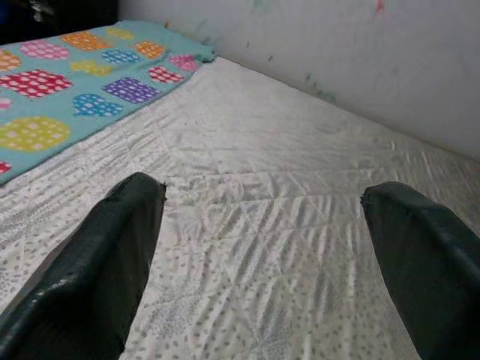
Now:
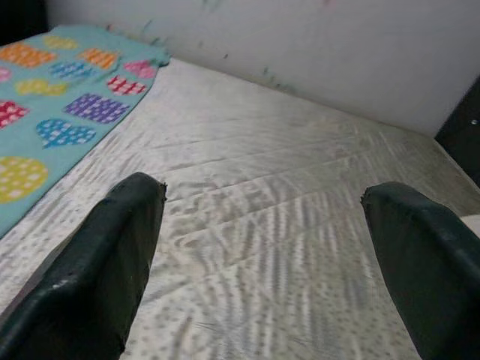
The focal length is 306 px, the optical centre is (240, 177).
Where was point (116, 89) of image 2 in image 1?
[155, 77]
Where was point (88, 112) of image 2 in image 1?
[123, 92]
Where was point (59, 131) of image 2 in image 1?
[92, 104]
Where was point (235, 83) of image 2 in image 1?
[274, 85]
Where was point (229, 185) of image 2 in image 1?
[231, 173]
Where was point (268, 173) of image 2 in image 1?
[275, 169]
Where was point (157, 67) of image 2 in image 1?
[200, 62]
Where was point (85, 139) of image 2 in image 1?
[111, 113]
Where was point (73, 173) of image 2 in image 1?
[91, 139]
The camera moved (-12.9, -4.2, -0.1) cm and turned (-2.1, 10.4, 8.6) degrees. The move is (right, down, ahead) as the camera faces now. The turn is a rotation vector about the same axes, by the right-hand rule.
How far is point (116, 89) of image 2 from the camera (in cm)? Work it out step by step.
In image 1: (155, 77)
Lens distortion: small
Corrected for the turn = (155, 77) rotated by (2.1, -10.4, -8.6) degrees = (73, 76)
Parallax in x = 73 - 116 = -43 px
Pixels from centre = 73 - 240 = -167 px
Depth = (focal length * move right - pixels from centre * move ahead) / parallax = (306 * (-12.9) - (-167) * (-0.1)) / (-43) = (-3947.4 - 16.7) / (-43) = -3964.1 / (-43) = 92.2 cm
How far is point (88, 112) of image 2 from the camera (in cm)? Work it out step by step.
In image 1: (123, 92)
Lens distortion: small
Corrected for the turn = (123, 92) rotated by (2.1, -10.4, -8.6) degrees = (38, 96)
Parallax in x = 38 - 88 = -50 px
Pixels from centre = 38 - 240 = -202 px
Depth = (focal length * move right - pixels from centre * move ahead) / parallax = (306 * (-12.9) - (-202) * (-0.1)) / (-50) = (-3947.4 - 20.2) / (-50) = -3967.6 / (-50) = 79.4 cm
